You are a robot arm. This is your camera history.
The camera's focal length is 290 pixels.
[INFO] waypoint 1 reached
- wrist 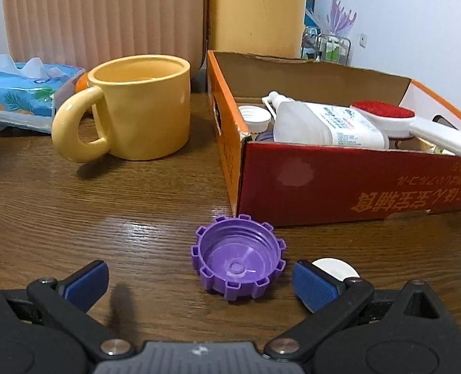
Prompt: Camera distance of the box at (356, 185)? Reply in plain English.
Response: It's about 18.7 cm away.

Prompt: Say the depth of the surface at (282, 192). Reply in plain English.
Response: About 18.2 cm from the camera.

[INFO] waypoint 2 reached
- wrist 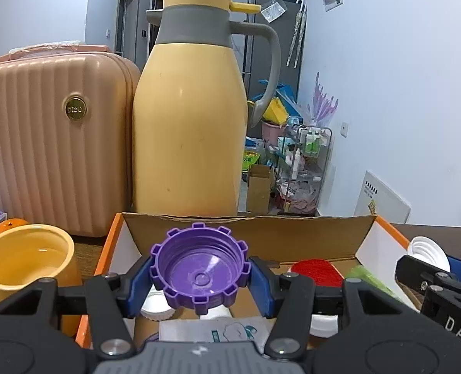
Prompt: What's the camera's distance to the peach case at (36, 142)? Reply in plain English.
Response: 28.2 cm from the camera.

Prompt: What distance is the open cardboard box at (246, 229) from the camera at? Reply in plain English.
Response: Somewhere near 32.9 cm.

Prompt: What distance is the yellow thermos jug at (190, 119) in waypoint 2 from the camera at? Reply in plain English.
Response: Somewhere near 29.6 cm.

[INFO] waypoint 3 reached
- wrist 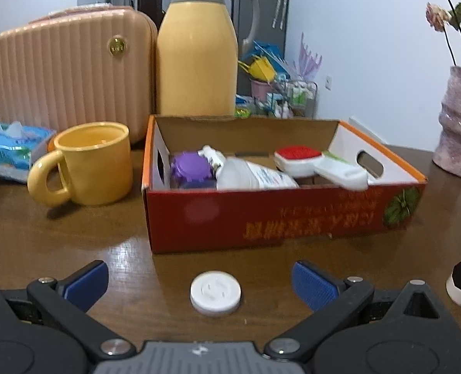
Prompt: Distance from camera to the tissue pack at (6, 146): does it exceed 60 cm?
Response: No.

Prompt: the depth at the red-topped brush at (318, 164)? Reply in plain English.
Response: The red-topped brush at (318, 164) sits about 33.2 cm away.

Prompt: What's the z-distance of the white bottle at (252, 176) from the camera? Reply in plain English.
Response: It's about 29.2 cm away.

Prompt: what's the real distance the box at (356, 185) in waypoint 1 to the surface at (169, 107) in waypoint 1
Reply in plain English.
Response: My estimate is 16.4 cm.

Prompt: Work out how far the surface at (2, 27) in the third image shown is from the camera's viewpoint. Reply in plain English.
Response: The camera is 187.5 cm from the surface at (2, 27) in the third image shown.

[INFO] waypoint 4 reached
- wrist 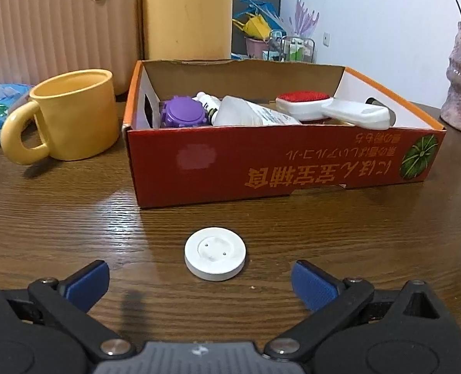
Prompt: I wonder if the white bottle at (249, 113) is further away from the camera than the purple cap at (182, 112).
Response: No.

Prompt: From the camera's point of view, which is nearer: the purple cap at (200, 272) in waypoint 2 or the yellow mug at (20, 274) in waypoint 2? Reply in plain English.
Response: Closer: the purple cap

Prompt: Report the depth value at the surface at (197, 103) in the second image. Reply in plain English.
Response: I'd estimate 29.3 cm.

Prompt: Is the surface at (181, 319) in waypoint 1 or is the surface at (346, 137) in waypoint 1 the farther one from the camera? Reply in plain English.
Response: The surface at (346, 137) in waypoint 1 is deeper.

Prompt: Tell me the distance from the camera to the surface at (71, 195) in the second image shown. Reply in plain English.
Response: About 31.2 cm from the camera.

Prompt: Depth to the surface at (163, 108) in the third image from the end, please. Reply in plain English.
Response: 29.1 cm.

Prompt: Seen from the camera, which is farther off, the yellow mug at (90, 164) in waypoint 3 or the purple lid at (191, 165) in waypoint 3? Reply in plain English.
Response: The purple lid, by depth.

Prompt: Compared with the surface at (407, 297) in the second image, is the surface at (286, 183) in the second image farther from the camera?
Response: Yes.

